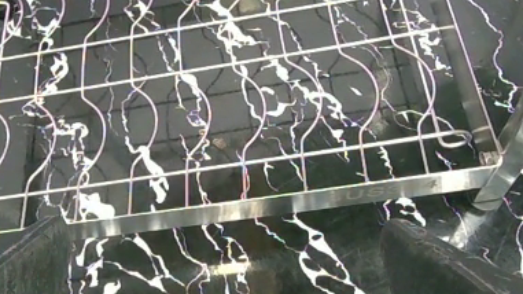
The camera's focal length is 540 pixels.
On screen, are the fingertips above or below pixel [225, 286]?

above

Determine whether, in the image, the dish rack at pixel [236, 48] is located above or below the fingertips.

above

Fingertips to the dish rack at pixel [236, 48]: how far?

12.8 inches

